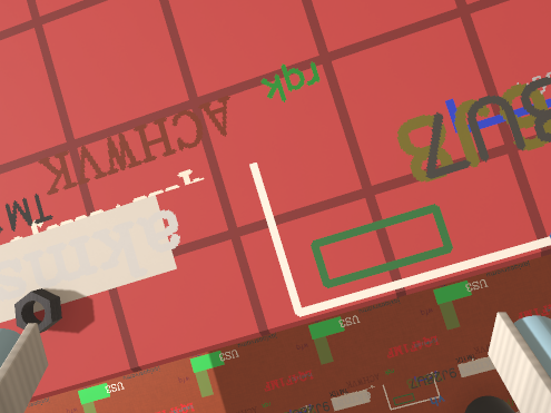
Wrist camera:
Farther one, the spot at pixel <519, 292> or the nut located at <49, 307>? spot at pixel <519, 292>
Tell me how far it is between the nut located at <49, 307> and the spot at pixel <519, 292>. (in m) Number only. 0.913
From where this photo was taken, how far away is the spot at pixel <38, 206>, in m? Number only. 0.178
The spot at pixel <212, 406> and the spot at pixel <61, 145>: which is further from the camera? spot at pixel <212, 406>
